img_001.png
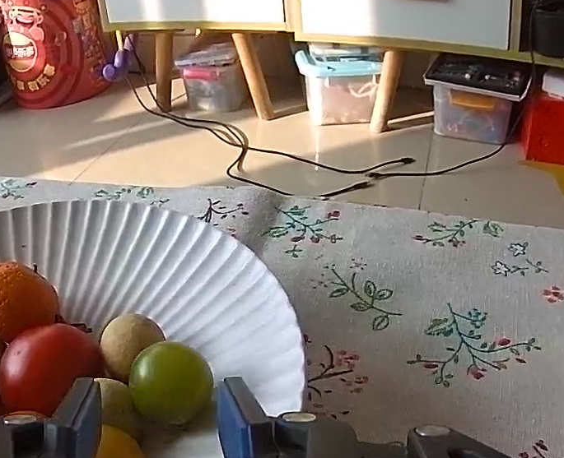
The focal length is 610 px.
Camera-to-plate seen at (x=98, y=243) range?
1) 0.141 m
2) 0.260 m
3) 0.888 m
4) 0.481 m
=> 2
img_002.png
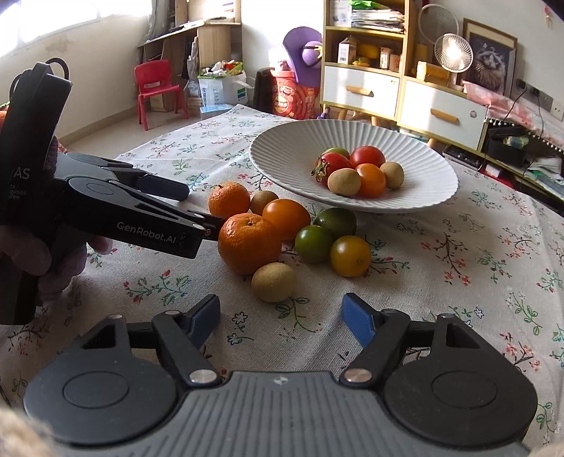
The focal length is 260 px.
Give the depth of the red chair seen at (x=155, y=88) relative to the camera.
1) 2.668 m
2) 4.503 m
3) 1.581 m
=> 3
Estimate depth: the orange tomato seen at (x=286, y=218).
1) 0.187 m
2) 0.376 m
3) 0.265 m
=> 1
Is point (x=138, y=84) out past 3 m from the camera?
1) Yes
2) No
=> 2
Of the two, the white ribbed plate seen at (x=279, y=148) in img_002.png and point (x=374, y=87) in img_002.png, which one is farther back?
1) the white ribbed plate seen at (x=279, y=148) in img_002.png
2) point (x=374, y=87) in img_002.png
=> 2
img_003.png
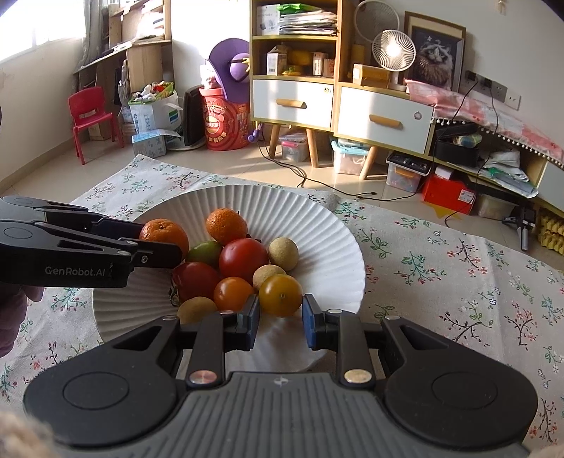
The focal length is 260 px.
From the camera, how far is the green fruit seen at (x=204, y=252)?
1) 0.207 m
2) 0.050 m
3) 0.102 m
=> 1
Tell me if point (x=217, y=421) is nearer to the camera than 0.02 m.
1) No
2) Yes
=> 1
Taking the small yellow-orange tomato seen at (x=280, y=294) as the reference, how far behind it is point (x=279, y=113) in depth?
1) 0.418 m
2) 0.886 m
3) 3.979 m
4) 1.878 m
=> 2
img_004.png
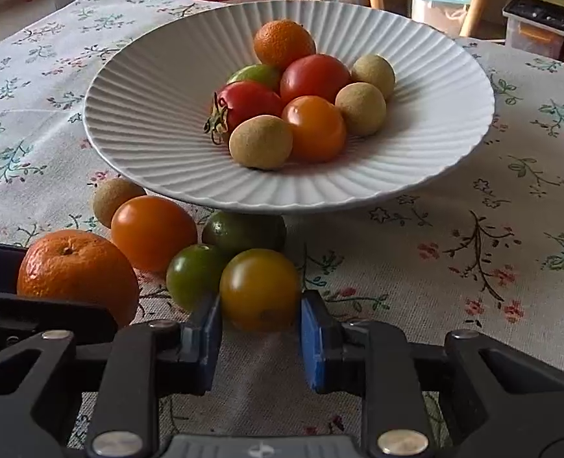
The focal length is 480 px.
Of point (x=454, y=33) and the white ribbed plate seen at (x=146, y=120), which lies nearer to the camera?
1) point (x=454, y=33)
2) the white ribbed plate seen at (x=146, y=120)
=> 2
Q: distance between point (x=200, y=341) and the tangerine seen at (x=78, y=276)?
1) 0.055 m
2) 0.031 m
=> 1
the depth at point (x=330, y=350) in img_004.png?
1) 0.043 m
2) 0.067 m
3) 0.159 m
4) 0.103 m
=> 4
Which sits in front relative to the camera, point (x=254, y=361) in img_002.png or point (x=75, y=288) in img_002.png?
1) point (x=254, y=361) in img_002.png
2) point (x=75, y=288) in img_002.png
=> 1
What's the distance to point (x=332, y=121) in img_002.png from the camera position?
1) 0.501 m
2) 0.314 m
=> 2
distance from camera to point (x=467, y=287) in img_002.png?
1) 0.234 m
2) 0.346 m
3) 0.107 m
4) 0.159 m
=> 4
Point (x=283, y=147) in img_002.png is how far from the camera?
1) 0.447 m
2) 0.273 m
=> 2
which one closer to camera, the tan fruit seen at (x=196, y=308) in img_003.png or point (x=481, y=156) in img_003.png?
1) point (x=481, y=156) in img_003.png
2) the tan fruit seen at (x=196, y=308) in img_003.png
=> 2
